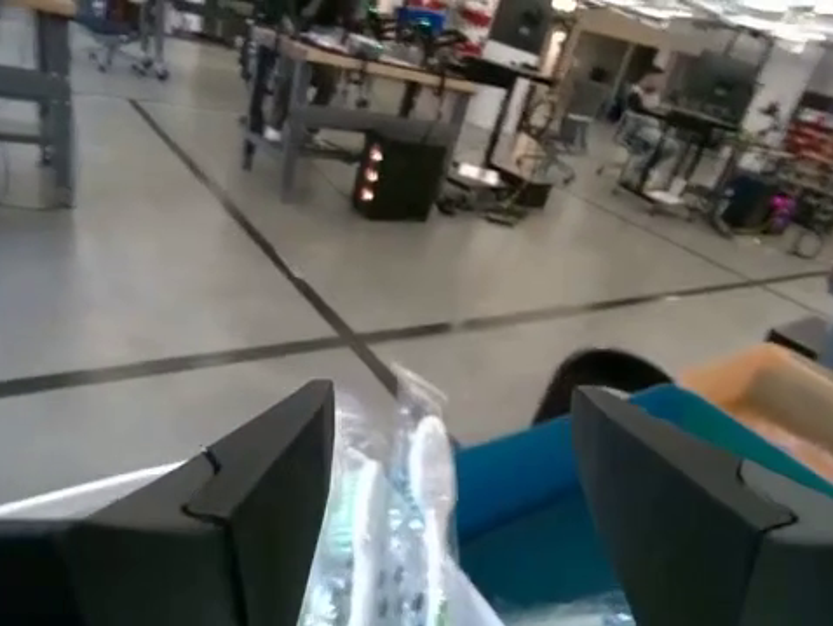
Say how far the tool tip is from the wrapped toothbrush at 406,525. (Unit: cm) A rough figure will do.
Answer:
7 cm
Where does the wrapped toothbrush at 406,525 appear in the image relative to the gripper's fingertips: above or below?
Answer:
below
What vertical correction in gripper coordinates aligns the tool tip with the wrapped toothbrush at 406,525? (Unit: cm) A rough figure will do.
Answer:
6 cm down
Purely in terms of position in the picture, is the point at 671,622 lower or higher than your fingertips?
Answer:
lower
